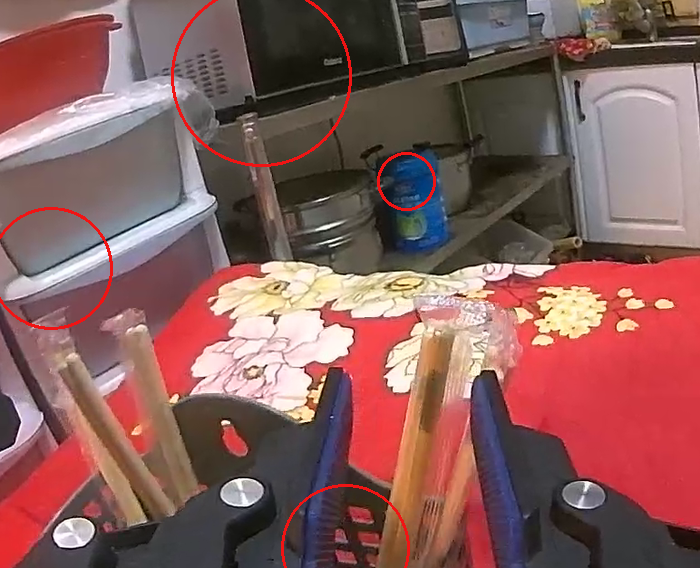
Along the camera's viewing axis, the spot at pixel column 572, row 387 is 0.38 meters out.
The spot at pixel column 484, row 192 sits 1.42 meters from the camera.
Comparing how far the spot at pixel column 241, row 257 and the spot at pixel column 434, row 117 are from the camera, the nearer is the spot at pixel column 241, row 257.
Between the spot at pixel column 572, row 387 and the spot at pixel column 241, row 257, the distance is 0.69 meters.
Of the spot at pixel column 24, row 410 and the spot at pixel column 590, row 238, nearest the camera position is the spot at pixel column 24, row 410.
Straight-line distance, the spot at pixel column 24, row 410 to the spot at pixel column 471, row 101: 1.63 meters.
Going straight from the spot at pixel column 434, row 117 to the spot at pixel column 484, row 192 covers 0.44 meters.
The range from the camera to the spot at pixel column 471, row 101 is 1.79 meters.
